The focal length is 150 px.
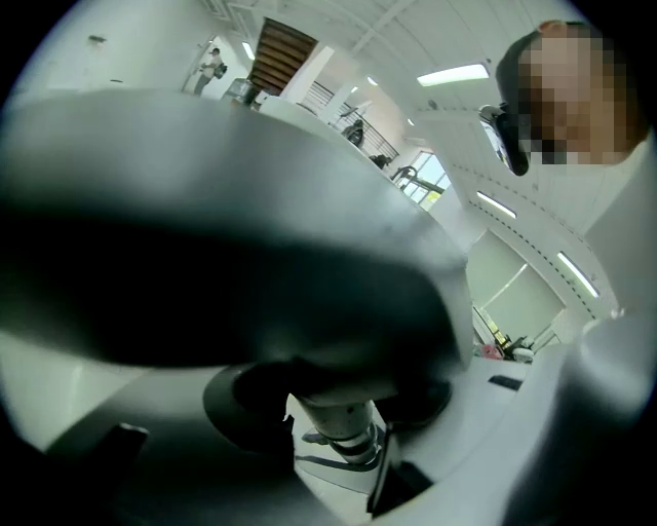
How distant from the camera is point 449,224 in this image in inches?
192.25

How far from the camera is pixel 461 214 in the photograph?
4576 millimetres

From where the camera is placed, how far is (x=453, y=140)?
2.51 metres

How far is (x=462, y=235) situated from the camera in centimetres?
435.4

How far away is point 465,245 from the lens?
4.20 meters
